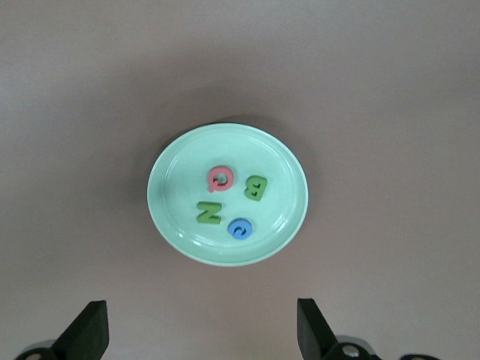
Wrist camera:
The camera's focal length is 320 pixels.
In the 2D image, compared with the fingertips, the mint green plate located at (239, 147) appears higher.
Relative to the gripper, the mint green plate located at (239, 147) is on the right.
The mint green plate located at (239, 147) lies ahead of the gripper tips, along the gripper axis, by 23.9 cm.
